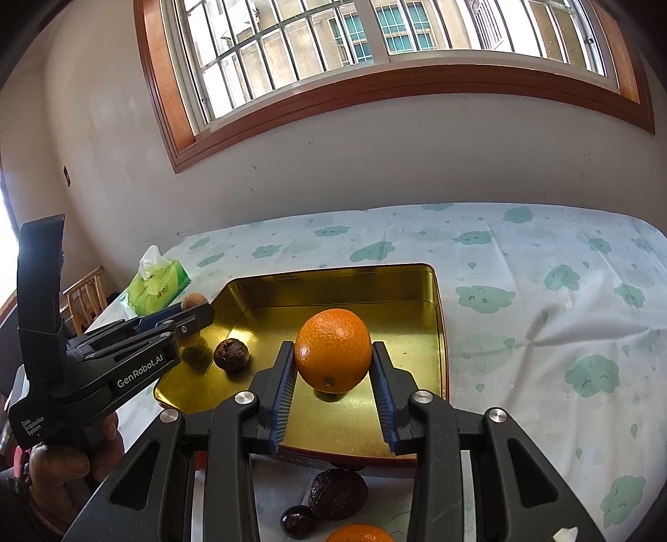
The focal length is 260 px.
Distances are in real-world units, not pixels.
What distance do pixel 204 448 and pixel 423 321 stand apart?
8.65 inches

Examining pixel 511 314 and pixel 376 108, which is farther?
pixel 376 108

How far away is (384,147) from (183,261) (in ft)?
1.811

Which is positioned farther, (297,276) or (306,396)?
(297,276)

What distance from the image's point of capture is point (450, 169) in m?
0.487

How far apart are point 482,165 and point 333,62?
54.9 centimetres

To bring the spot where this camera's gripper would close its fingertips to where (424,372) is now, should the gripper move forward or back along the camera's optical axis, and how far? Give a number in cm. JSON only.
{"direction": "forward", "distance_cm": 6.6}

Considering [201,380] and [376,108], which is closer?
[201,380]

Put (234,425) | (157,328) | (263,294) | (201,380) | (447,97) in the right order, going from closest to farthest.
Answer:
(234,425) < (157,328) < (201,380) < (263,294) < (447,97)

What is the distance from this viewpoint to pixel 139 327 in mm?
158

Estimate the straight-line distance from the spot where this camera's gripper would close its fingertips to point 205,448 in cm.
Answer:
8.0

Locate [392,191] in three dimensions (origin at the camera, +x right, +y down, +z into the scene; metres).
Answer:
(0.144, -0.221, 0.573)

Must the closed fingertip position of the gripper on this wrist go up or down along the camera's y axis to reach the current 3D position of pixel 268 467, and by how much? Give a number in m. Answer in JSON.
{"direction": "down", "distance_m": 0.104}

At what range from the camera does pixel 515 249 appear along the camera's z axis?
284 millimetres

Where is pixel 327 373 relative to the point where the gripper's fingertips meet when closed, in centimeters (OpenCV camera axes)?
(-0.3, 0.1, -2.6)

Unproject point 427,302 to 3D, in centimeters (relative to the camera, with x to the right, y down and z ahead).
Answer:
(9.9, 1.9, 25.3)

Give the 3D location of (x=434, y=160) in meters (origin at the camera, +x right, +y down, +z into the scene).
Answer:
(0.227, -0.273, 0.490)

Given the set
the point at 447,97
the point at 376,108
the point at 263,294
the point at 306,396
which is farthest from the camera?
the point at 376,108

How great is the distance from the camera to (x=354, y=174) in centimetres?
58.3

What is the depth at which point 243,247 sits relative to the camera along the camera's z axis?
0.512 meters

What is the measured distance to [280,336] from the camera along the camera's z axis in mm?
274

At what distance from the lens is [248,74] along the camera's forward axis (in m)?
0.666

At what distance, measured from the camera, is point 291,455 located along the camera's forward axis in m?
0.134

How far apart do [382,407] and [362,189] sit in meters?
0.586

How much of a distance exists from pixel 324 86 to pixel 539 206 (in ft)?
1.708

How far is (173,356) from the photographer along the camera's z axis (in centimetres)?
11.9

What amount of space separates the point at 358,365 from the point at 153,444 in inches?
3.34
